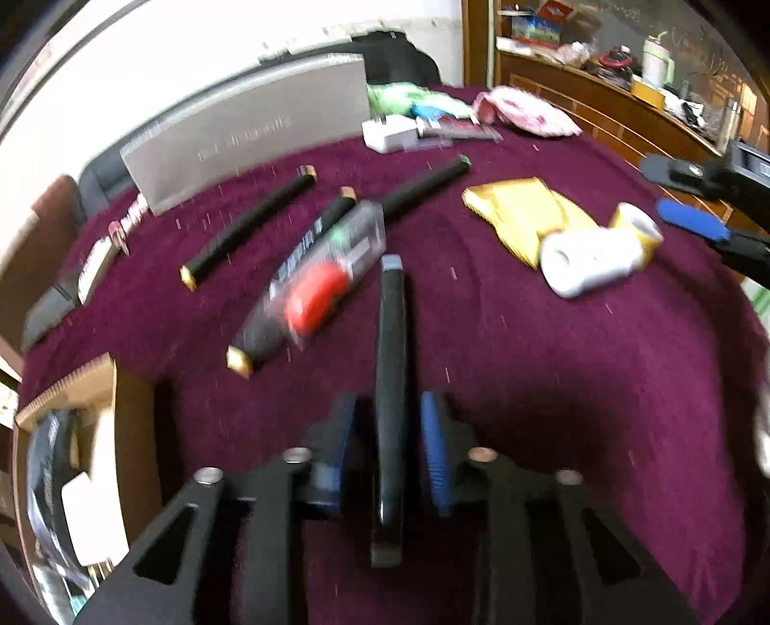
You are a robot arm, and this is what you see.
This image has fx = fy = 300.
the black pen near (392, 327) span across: 1.4 cm
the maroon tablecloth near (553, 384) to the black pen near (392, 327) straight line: 8.3 cm
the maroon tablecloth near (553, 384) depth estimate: 12.3 cm
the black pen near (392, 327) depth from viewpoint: 13.6 cm
